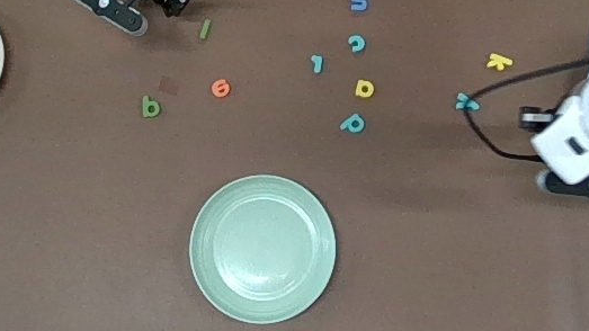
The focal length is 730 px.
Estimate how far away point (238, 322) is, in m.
0.993
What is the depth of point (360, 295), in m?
1.010
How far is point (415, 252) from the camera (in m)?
1.028
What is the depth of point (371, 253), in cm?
103.1
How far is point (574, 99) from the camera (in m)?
0.784
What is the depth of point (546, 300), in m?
1.007
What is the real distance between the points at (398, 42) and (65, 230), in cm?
56.4
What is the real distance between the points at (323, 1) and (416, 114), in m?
0.228
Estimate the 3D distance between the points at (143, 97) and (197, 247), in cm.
23.8
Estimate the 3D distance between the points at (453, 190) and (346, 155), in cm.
16.1
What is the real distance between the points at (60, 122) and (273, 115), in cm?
31.6
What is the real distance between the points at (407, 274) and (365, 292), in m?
0.064
